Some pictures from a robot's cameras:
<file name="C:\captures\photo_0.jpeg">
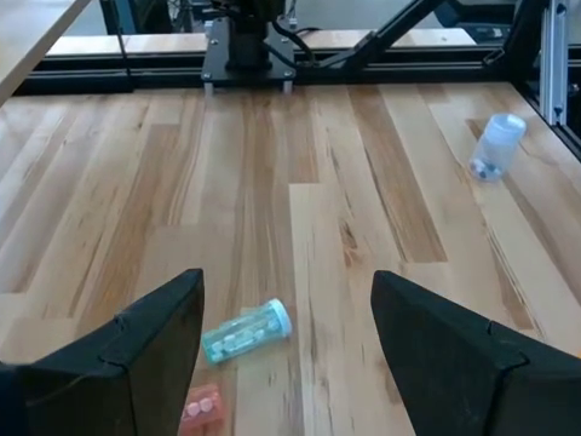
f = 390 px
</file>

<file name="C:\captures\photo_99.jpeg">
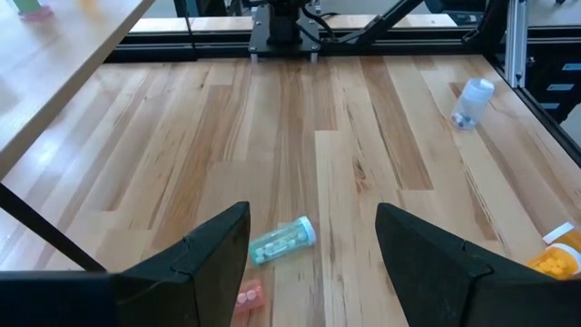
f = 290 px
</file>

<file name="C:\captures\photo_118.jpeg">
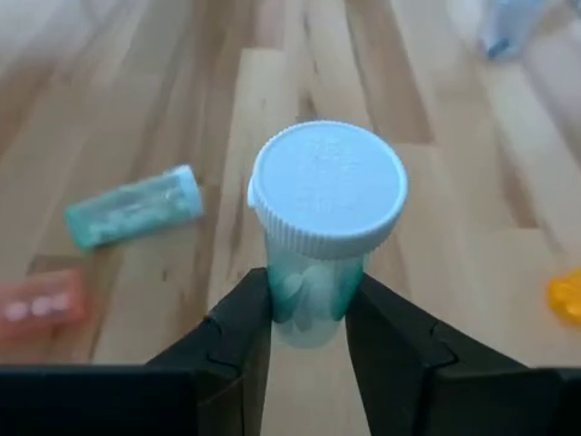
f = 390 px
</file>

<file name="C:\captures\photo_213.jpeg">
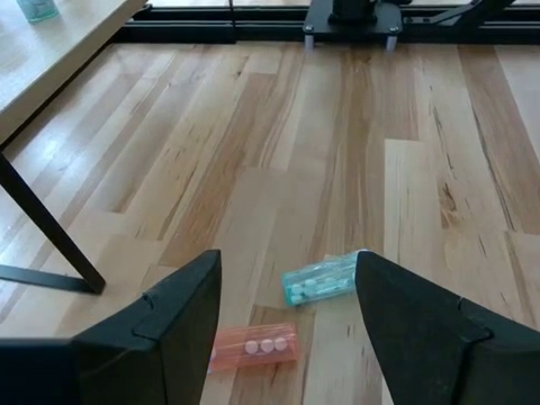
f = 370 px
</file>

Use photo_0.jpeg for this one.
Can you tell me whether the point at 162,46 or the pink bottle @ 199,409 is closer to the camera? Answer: pink bottle @ 199,409
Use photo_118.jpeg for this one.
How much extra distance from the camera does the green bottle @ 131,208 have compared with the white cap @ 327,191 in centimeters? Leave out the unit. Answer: 12.4
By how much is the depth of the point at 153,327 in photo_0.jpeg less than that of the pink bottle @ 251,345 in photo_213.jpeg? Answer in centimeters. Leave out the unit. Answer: 15.9
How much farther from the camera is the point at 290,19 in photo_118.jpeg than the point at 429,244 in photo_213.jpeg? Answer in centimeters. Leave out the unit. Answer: 6.2
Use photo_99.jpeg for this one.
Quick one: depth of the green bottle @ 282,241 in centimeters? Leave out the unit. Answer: 27.5
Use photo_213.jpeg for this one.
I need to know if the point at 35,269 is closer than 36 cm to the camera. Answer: yes
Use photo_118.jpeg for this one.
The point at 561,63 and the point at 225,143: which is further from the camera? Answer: point at 561,63
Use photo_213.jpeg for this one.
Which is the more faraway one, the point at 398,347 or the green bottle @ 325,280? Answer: green bottle @ 325,280
